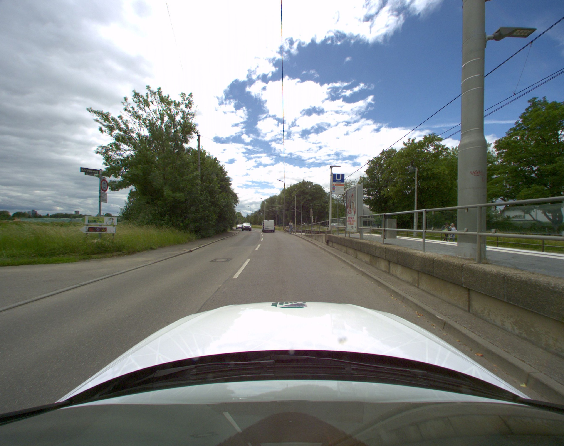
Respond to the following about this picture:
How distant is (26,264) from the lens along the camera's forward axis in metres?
7.25

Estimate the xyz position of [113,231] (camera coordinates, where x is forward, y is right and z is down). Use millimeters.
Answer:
(9841, -8019, 435)

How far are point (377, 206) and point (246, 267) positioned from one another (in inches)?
1334

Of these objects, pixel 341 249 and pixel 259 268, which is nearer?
pixel 259 268

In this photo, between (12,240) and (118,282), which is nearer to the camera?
(118,282)

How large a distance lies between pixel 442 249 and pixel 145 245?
12.4 m

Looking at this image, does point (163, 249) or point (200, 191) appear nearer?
point (163, 249)

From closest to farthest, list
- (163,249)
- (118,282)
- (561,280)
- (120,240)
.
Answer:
1. (561,280)
2. (118,282)
3. (120,240)
4. (163,249)

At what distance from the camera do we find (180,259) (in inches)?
358

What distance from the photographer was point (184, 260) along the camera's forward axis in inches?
355

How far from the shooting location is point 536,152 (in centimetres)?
1840

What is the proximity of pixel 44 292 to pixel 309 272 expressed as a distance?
6.34m

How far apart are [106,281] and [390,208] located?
37.0 m

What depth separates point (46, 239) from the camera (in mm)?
8152

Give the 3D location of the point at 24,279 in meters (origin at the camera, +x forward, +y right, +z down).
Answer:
(5.59, -6.94, 1.52)

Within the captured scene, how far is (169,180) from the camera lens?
20.7m

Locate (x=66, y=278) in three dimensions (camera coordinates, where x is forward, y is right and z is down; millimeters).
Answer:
(5813, -6047, 1532)

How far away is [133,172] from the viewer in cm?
1525

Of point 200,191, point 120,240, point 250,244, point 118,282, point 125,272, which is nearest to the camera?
point 118,282

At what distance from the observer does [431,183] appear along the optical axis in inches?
974

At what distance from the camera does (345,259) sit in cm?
802

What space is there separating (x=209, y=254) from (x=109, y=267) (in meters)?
4.14

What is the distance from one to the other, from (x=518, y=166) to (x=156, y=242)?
29.1 m
